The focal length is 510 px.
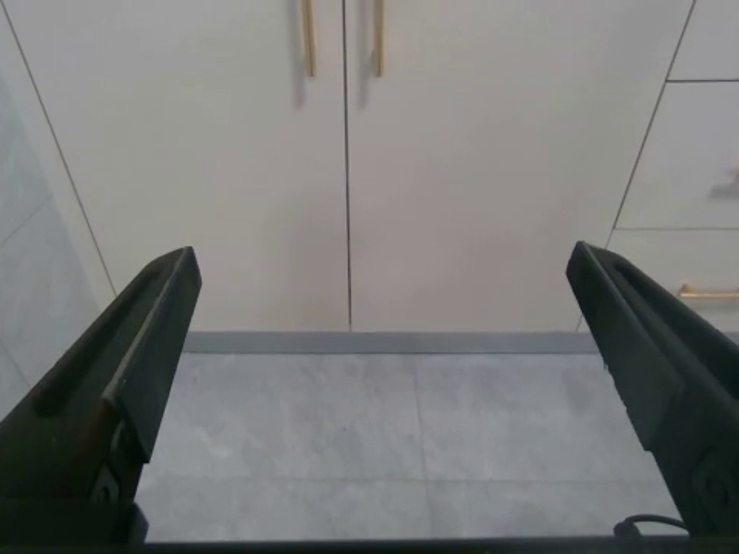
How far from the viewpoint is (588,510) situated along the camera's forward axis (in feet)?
2.581

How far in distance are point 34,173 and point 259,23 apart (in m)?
0.382

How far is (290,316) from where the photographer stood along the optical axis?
89.6cm

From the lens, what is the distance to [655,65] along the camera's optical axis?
63.7 cm

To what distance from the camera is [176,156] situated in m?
0.684

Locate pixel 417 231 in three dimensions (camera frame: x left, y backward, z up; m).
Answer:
(-0.073, -0.785, 0.071)

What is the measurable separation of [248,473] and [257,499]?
2.02 inches

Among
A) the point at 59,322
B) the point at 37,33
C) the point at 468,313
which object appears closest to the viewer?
the point at 37,33

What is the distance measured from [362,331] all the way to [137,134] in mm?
498

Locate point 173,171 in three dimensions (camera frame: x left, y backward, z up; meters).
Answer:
(0.283, -0.699, 0.151)

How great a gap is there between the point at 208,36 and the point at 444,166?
1.152 feet

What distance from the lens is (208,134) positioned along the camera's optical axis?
66.7 centimetres

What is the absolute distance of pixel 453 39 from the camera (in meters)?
0.605

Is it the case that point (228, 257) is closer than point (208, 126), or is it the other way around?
point (208, 126)

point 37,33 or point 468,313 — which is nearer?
point 37,33

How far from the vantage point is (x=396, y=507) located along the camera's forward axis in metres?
0.777

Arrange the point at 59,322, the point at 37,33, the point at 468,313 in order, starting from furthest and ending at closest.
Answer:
the point at 468,313
the point at 59,322
the point at 37,33

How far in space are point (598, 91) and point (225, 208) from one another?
1.773ft

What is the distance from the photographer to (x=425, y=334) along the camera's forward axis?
38.04 inches

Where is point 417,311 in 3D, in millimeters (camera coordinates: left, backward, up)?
(-84, -900, -63)

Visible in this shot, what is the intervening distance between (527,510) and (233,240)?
0.630 metres

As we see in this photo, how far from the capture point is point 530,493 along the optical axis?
802 mm
